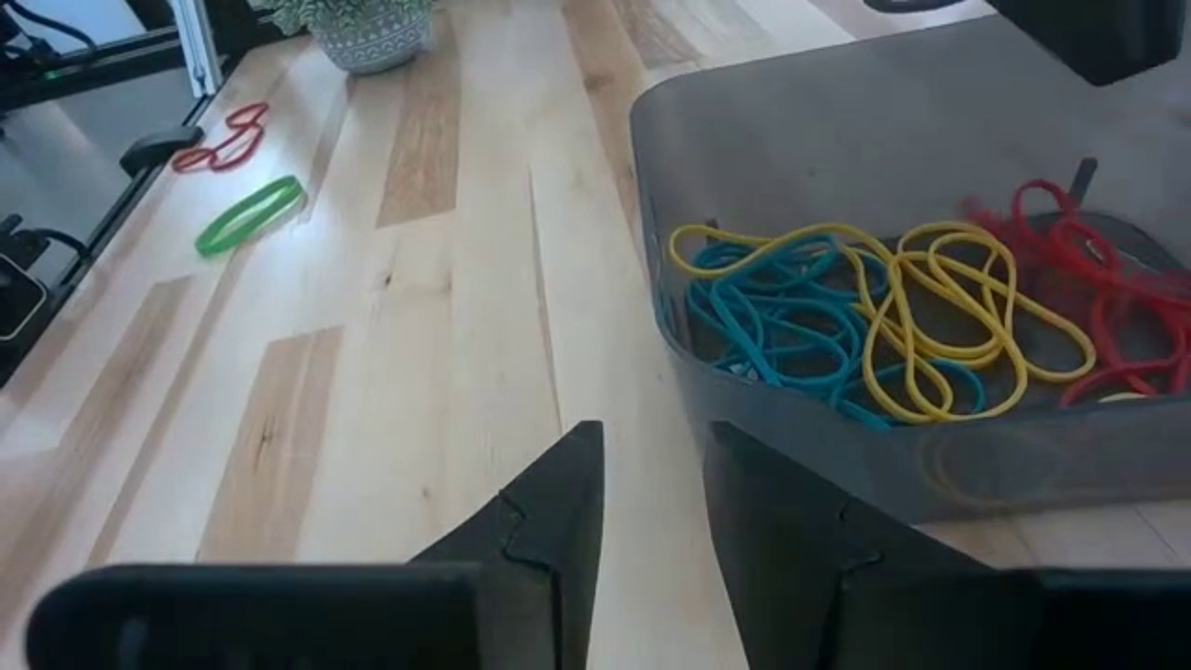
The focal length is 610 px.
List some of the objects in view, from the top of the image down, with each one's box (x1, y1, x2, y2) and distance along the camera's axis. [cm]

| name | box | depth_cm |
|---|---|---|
| gray plastic bin | [631, 17, 1191, 523] | 20.7 |
| red rubber band | [171, 102, 270, 173] | 46.1 |
| green rubber band | [195, 175, 305, 257] | 36.6 |
| yellow rubber band | [668, 221, 1096, 424] | 20.9 |
| blue rubber band | [685, 234, 986, 430] | 21.8 |

